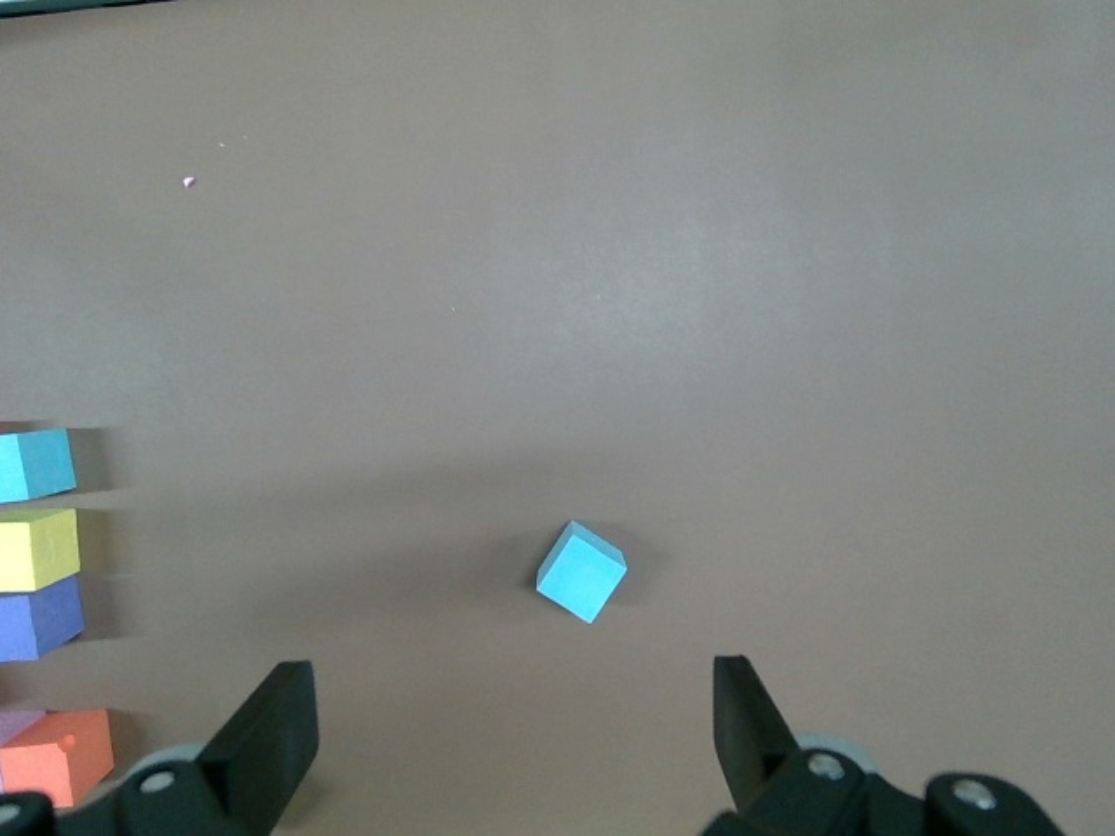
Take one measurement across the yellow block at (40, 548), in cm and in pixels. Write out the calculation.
Real size ≈ 7.1 cm
Edges: (40, 509), (40, 587)
Size in pixels = 587 − 509 = 78 px
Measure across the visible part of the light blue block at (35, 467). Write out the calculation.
Real size ≈ 5.7 cm
Edges: (31, 433), (39, 497)
Size in pixels = √((39 − 31)² + (497 − 433)²) = 64 px
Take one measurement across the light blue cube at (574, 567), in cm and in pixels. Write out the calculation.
Real size ≈ 6.7 cm
Edges: (550, 552), (613, 592)
Size in pixels = √((613 − 550)² + (592 − 552)²) = 75 px
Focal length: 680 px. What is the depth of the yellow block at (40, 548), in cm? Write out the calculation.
Depth = focal length × real size ÷ size in pixels = 680 × 7.1 ÷ 78 = 61.9 cm
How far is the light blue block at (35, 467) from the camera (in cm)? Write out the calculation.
Depth = focal length × real size ÷ size in pixels = 680 × 5.7 ÷ 64 = 60.6 cm
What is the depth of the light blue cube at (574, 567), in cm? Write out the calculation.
Depth = focal length × real size ÷ size in pixels = 680 × 6.7 ÷ 75 = 60.7 cm
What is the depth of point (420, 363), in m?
0.640
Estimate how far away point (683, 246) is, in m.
0.635
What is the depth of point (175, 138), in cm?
61.8
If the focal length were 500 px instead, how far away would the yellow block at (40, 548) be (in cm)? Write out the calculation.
Depth = focal length × real size ÷ size in pixels = 500 × 7.1 ÷ 78 = 45.5 cm
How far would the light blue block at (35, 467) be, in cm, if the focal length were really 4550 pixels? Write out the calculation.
Depth = focal length × real size ÷ size in pixels = 4550 × 5.7 ÷ 64 = 405.2 cm
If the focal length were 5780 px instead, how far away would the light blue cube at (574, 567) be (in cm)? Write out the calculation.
Depth = focal length × real size ÷ size in pixels = 5780 × 6.7 ÷ 75 = 516.3 cm
